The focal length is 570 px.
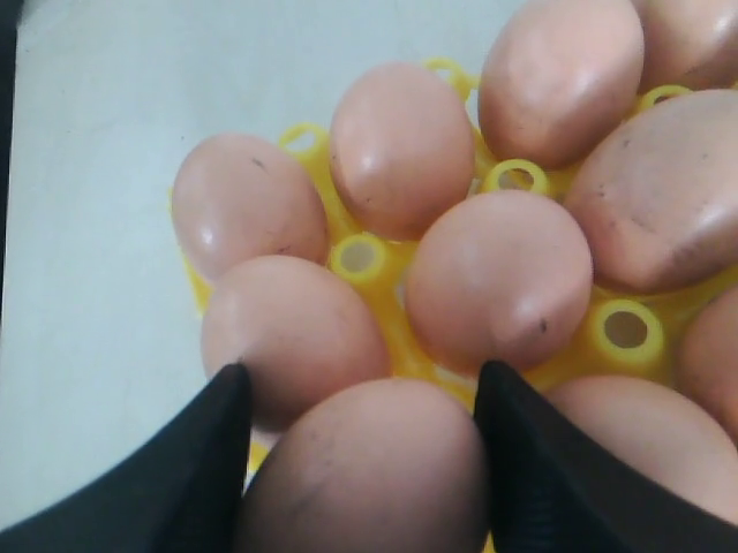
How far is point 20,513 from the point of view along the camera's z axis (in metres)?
0.194

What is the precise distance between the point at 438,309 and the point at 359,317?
1.8cm

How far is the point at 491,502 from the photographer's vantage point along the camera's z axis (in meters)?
0.103

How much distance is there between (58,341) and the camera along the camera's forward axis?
218 millimetres

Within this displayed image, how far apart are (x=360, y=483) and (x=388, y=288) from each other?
0.225 ft

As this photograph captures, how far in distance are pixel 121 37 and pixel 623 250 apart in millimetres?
259

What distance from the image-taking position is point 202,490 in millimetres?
85

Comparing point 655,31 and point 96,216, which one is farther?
point 96,216

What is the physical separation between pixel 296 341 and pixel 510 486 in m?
0.048

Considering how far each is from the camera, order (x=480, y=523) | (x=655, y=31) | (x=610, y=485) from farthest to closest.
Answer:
(x=655, y=31)
(x=480, y=523)
(x=610, y=485)

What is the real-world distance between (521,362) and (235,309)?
6.3cm

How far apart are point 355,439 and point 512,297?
0.153 ft

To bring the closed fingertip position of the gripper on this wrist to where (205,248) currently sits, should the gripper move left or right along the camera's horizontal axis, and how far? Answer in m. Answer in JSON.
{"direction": "left", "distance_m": 0.039}

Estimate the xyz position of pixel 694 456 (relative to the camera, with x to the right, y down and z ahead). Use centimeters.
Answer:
(5.8, 3.6, 10.1)

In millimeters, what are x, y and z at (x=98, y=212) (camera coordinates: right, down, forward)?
(-113, -17, 240)

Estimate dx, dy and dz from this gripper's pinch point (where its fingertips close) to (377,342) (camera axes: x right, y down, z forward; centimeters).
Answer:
(0.3, -1.2, 0.8)

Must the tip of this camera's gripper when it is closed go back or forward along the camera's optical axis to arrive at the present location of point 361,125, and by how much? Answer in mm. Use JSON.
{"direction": "forward", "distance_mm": 26}

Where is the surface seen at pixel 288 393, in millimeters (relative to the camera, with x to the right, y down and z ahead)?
(-16, 28, 113)

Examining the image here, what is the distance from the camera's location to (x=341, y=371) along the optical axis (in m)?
0.116

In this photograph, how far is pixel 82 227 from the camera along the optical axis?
238 mm

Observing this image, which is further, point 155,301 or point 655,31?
point 155,301

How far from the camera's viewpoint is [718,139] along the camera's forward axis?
0.128 m

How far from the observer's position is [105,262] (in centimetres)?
22.9

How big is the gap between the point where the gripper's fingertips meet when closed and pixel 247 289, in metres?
0.035

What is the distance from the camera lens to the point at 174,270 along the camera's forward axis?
0.730 ft

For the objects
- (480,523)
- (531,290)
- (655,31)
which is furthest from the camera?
(655,31)
